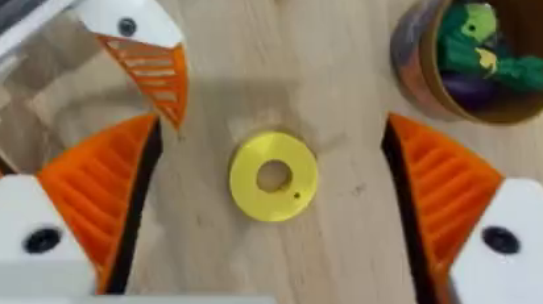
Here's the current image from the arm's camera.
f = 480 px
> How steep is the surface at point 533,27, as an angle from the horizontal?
About 80°.
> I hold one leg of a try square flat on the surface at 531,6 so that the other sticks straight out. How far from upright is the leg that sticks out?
About 84°.
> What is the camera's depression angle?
About 74°.
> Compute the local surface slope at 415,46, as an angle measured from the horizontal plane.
About 84°.
